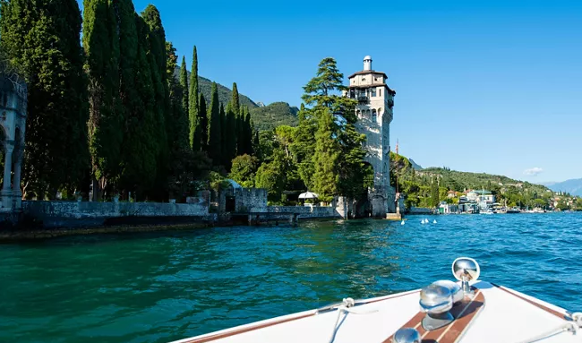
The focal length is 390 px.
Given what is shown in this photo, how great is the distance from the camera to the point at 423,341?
2580 millimetres

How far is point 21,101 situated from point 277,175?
23243 mm

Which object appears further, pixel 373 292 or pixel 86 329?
pixel 373 292

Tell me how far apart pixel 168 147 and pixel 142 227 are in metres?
6.85

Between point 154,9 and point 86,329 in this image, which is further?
point 154,9

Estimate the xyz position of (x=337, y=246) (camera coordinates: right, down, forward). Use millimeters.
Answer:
(1852, 2996, 15474)

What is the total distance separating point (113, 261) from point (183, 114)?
21.4 m

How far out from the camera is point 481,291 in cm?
384

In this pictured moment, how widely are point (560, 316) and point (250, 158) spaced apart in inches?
1468

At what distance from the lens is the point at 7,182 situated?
16193 mm

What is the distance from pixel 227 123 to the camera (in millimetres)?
43581

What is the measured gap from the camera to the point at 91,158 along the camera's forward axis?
20.9 meters

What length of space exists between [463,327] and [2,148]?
61.6 feet

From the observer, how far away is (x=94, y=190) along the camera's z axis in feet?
71.7

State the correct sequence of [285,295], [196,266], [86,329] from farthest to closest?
[196,266] → [285,295] → [86,329]

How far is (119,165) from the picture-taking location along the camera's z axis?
2244 centimetres

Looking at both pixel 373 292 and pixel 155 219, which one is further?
pixel 155 219

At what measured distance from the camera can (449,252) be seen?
44.9 feet

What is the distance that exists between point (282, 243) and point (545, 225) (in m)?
26.4

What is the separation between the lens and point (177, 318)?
5.72m

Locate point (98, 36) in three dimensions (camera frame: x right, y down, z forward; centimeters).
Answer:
(-1012, -716, 2180)

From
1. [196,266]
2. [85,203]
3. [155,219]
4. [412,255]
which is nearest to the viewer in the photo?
[196,266]

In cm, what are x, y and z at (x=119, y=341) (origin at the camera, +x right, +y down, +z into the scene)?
(-203, 203, 480)
